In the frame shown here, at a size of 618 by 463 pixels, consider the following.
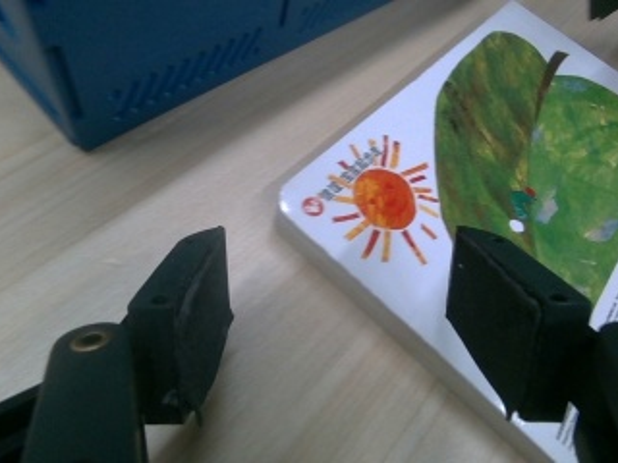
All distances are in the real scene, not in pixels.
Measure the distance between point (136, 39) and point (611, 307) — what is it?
170mm

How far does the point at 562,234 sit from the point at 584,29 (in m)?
0.173

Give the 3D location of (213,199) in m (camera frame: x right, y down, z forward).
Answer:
(-0.032, -0.011, 0.140)

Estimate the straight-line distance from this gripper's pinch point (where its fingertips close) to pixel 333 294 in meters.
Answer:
0.022

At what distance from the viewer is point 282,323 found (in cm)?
12.5

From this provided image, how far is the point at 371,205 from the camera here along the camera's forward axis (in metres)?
0.137

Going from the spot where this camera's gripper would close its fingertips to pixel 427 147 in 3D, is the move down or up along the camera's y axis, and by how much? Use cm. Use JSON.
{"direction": "up", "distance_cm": 3.8}

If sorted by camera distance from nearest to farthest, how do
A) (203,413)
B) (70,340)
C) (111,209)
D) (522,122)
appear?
(70,340), (203,413), (111,209), (522,122)

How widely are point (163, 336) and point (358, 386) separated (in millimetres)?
73

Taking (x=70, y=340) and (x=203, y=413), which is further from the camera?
(x=203, y=413)

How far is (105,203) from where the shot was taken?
0.427ft

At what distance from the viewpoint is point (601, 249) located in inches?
5.86

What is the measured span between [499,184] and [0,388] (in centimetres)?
16.3

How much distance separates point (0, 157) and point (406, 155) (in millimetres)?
133

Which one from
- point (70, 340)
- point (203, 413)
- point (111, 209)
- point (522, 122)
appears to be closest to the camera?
point (70, 340)

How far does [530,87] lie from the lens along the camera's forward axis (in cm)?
18.0

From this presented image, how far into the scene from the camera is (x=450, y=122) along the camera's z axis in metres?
0.161

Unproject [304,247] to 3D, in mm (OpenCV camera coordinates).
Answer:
(-2, 5, 133)

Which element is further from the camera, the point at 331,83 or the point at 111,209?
the point at 331,83

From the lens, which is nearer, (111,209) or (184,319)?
(184,319)

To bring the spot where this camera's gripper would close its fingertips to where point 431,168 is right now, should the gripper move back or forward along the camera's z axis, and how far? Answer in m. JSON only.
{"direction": "forward", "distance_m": 0.035}

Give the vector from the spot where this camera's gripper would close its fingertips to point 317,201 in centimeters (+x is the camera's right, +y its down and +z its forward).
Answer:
(-0.4, -1.7, 2.0)

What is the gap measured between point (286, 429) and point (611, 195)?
14.6 centimetres

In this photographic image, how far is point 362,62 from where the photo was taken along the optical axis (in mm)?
188

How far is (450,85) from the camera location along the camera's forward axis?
0.170 meters

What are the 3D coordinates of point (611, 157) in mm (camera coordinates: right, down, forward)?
(122, -30, 170)

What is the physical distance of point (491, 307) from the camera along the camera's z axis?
0.262ft
